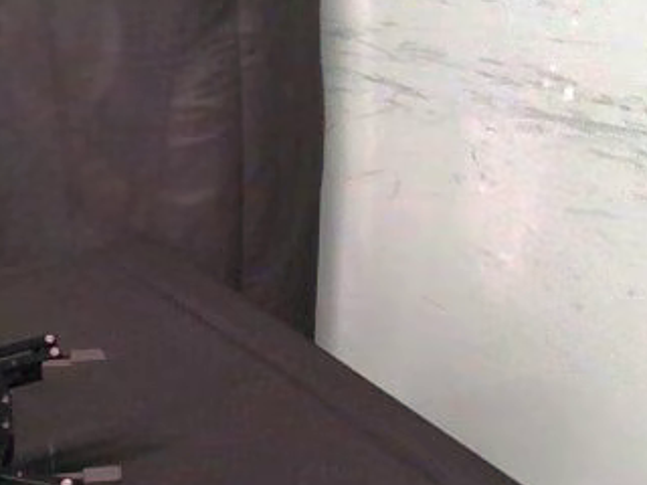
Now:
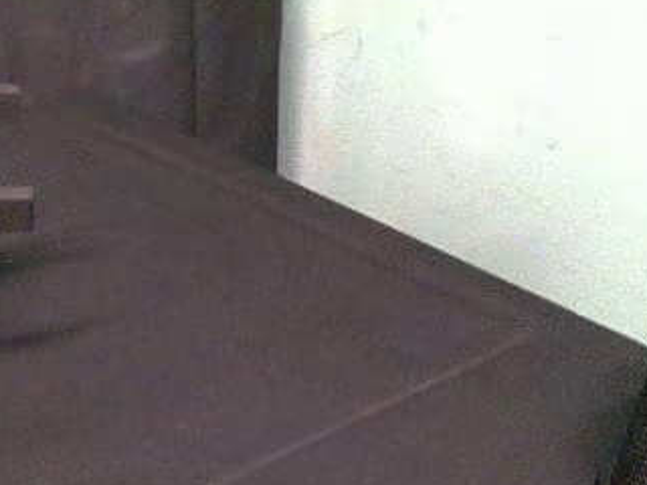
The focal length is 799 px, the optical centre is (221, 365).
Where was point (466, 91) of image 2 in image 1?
[497, 245]
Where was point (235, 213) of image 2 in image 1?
[283, 398]
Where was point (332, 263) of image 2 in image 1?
[372, 466]
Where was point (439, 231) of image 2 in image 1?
[471, 365]
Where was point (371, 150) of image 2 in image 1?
[406, 281]
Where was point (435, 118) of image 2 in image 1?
[468, 263]
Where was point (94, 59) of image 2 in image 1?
[149, 206]
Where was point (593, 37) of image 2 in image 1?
[617, 217]
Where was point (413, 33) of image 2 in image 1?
[448, 184]
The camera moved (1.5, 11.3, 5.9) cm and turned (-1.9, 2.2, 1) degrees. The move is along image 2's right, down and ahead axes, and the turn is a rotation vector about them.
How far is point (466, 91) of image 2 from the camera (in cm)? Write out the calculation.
In image 1: (497, 245)
Lens distortion: small
Corrected for the turn = (497, 245) rotated by (1.9, -2.2, -1) degrees = (462, 215)
Parallax in y = 215 - 91 = 124 px
Pixels from centre = 215 - 365 = -150 px
Depth = (focal length * move down - pixels from centre * move ahead) / parallax = (799 * 11.3 - (-150) * 5.9) / 124 = (9028.7 - (-885)) / 124 = 9913.7 / 124 = 79.9 cm
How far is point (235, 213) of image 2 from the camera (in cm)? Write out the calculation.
In image 1: (283, 398)
Lens distortion: small
Corrected for the turn = (283, 398) rotated by (1.9, -2.2, -1) degrees = (253, 371)
Parallax in y = 371 - 213 = 158 px
Pixels from centre = 371 - 365 = 6 px
Depth = (focal length * move down - pixels from centre * move ahead) / parallax = (799 * 11.3 - 6 * 5.9) / 158 = (9028.7 - 35.4) / 158 = 8993.3 / 158 = 56.9 cm
